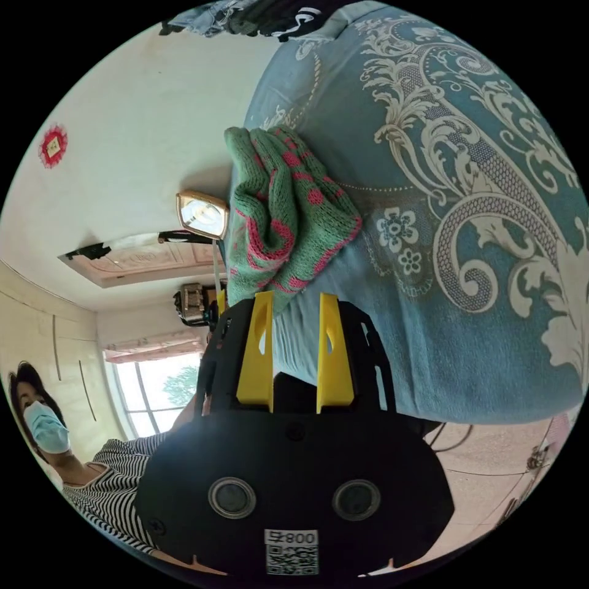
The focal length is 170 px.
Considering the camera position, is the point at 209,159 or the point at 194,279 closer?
the point at 209,159

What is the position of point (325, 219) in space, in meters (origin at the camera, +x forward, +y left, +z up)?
(0.158, -0.029, 0.080)

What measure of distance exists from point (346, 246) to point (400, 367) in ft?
0.484

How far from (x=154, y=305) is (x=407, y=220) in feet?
14.060

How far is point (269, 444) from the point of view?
41mm

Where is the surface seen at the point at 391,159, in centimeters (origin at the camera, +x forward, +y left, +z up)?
(11.9, -9.3, 13.7)

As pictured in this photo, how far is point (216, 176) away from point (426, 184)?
4.077 feet

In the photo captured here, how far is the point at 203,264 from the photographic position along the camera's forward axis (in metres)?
2.408

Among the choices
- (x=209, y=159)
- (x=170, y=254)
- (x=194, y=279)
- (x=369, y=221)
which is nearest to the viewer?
(x=369, y=221)

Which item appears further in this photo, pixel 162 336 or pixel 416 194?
pixel 162 336

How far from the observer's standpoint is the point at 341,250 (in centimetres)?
20.7

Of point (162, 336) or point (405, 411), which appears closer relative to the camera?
point (405, 411)

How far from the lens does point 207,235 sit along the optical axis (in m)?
1.302

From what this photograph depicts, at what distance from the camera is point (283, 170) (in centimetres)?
17.0

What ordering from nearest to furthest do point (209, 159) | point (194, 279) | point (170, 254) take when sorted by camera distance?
point (209, 159) < point (170, 254) < point (194, 279)

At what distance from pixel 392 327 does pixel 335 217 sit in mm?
120

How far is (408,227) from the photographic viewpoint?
124mm

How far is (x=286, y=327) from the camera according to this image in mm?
404

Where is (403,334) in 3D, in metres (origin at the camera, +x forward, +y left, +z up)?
(0.137, -0.098, -0.031)

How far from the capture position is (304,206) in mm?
166

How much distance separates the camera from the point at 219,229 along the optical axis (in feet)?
4.099

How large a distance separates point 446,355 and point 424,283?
6.1 centimetres

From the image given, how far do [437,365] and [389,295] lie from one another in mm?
78
